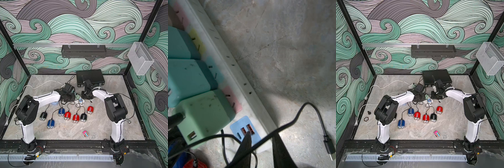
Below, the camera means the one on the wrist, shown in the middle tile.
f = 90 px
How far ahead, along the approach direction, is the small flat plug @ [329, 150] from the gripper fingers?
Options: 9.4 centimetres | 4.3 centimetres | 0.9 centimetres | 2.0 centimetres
0.9 centimetres
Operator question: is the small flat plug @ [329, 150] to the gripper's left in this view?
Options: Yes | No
No
